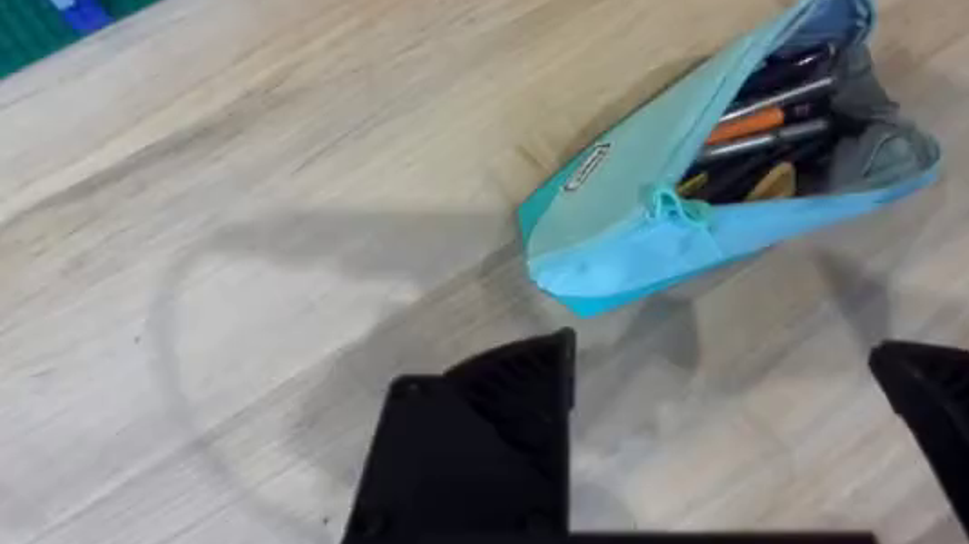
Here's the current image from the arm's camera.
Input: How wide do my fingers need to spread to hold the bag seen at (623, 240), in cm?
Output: About 9.3 cm.
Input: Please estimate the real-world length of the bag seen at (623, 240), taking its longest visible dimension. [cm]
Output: About 22.8 cm.
